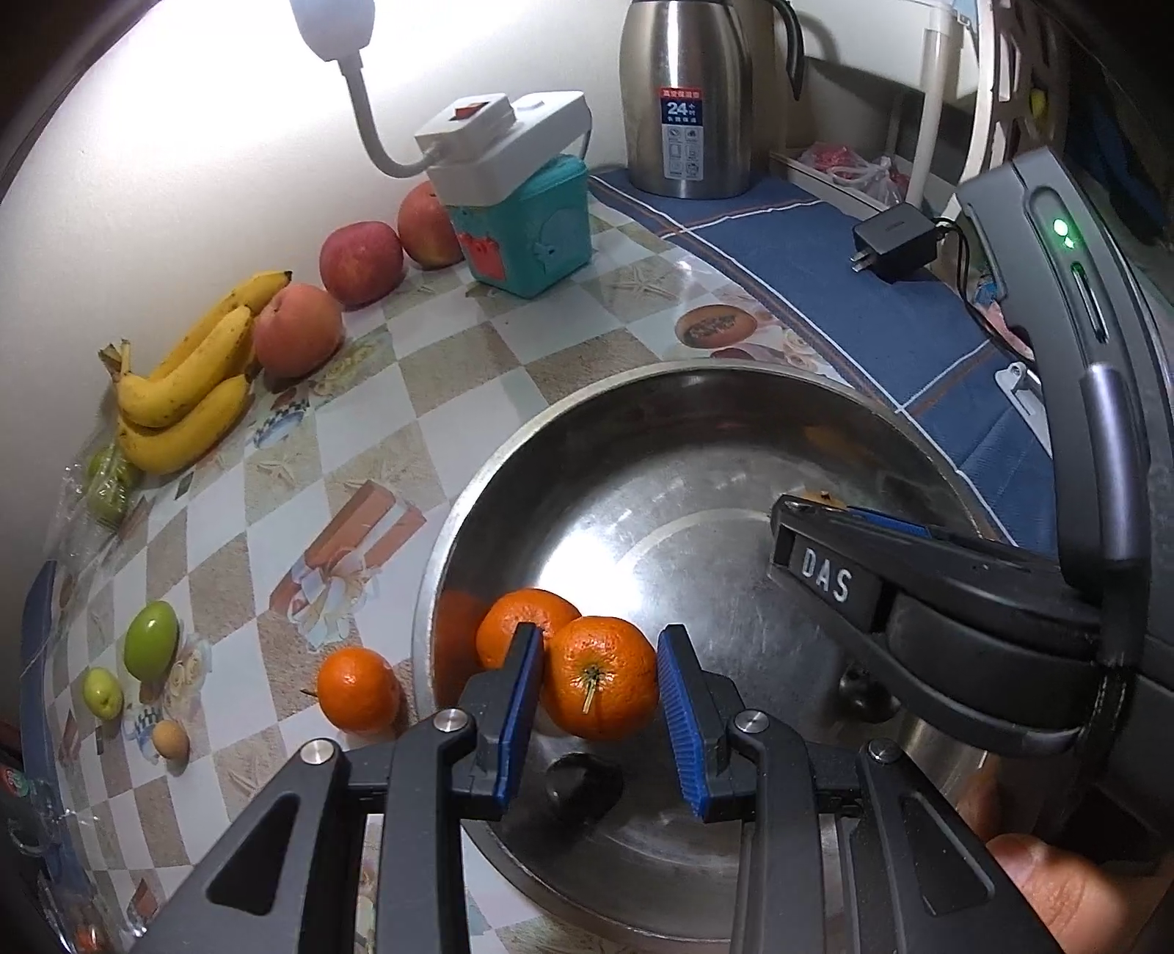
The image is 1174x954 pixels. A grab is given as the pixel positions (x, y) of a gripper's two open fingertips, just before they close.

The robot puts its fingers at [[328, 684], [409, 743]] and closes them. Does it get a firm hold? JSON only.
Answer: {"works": true}

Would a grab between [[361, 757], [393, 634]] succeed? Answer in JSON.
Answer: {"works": true}

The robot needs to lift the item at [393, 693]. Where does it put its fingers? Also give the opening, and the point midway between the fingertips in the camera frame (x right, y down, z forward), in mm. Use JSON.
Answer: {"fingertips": [[367, 760], [384, 632]], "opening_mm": 56, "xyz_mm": [-91, 74, 160]}

